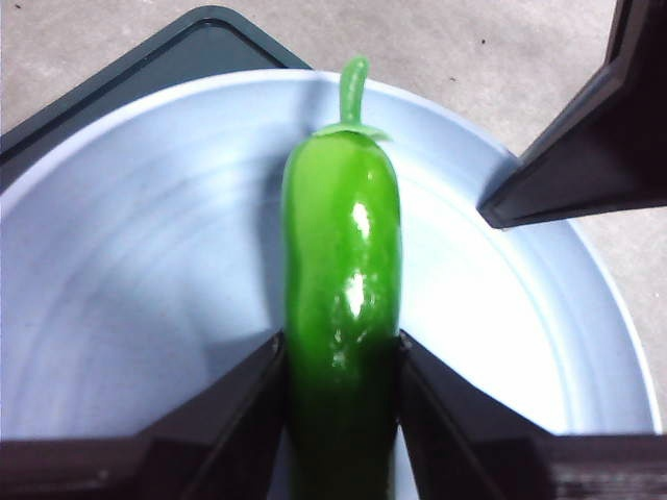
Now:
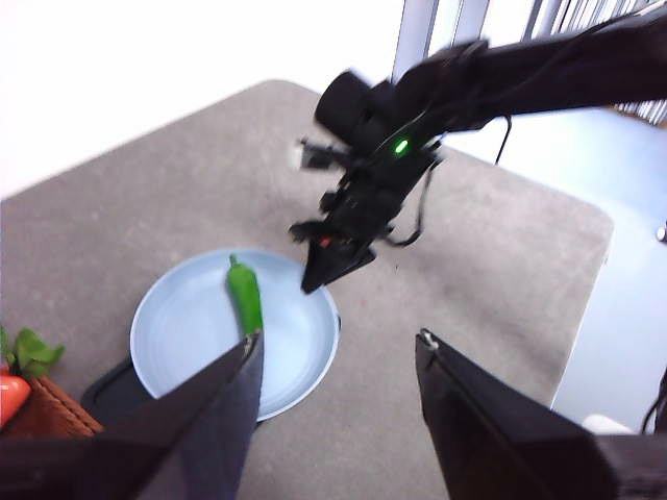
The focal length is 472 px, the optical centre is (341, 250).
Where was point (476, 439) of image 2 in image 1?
on the gripper
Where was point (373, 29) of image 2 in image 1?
out of view
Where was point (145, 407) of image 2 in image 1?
on the gripper
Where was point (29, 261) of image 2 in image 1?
out of view
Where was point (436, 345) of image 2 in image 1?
on the gripper
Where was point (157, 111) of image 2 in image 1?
out of view
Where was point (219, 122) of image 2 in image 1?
out of view
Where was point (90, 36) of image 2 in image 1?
out of view
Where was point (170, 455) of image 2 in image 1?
on the gripper
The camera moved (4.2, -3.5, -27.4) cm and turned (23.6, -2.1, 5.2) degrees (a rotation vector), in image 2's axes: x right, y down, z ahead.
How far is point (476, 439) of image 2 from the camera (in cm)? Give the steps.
Same point in image 1: it moves with the camera, so can't triangulate
Estimated depth ≈ 8.9 cm
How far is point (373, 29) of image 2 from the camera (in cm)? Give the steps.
Same point in image 1: out of view, so can't triangulate
Estimated depth ≈ 139.9 cm
